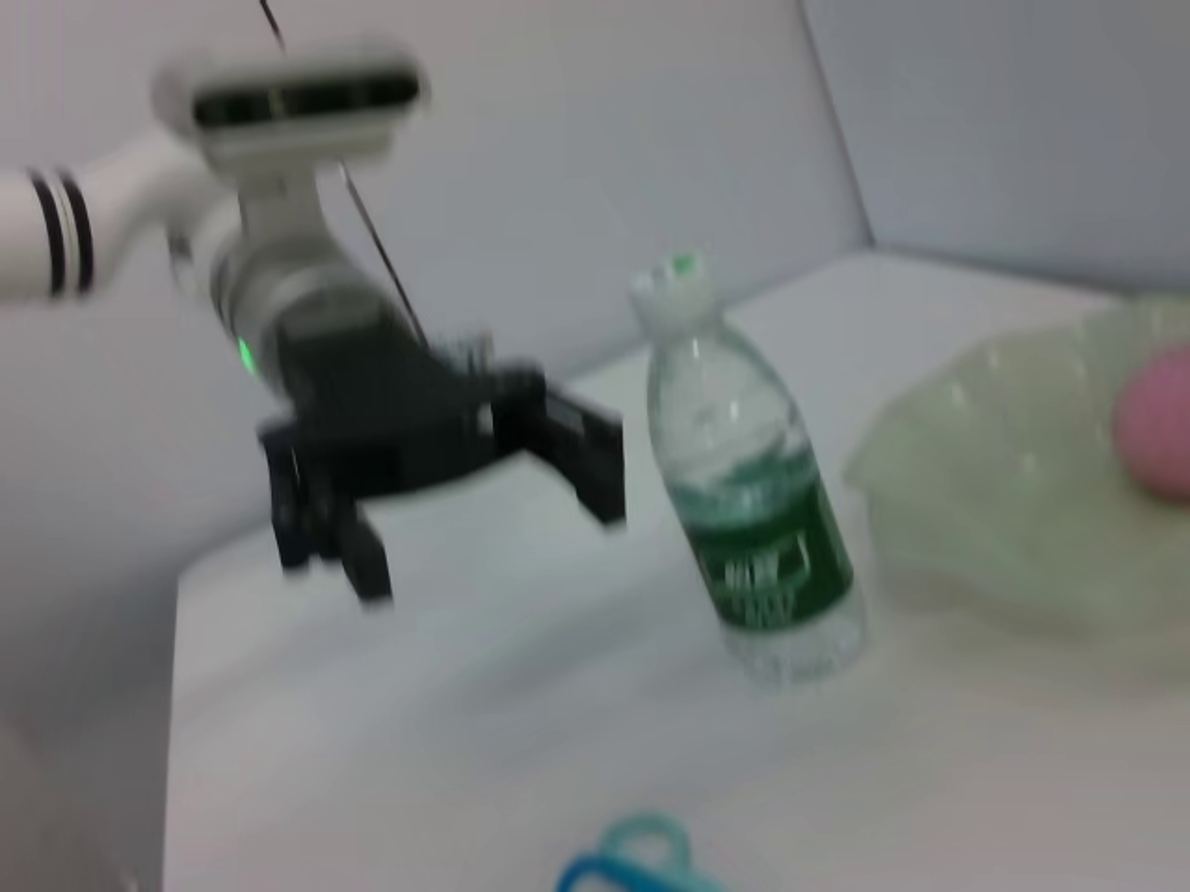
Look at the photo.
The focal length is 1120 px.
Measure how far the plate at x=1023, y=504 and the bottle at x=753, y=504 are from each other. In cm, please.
15.6 centimeters
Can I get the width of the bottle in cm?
5.8 centimeters
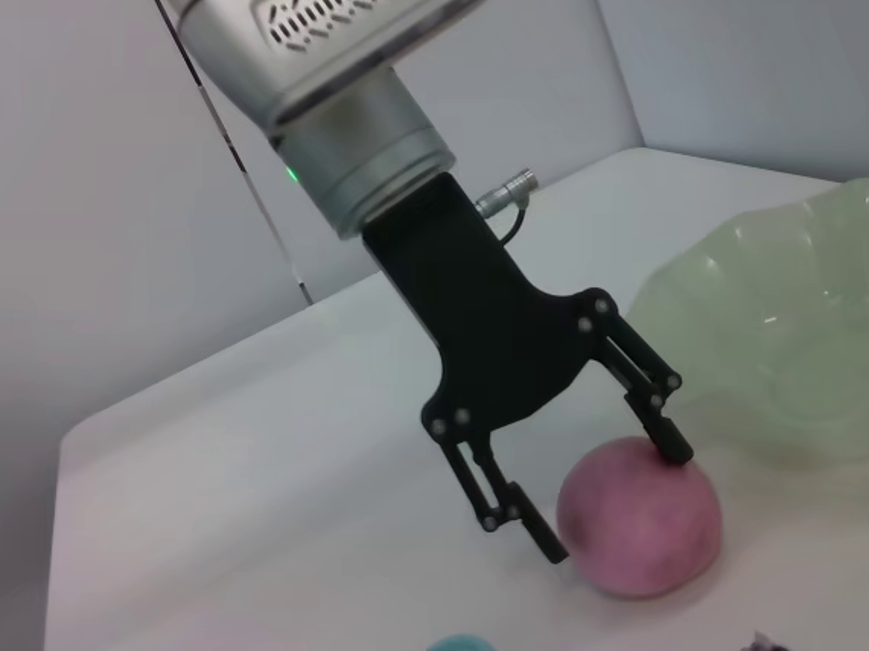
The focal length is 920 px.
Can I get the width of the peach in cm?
6.4 centimeters
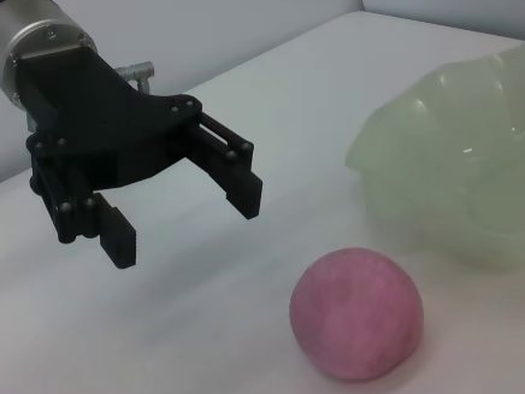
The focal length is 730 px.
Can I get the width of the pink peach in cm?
6.5 centimeters
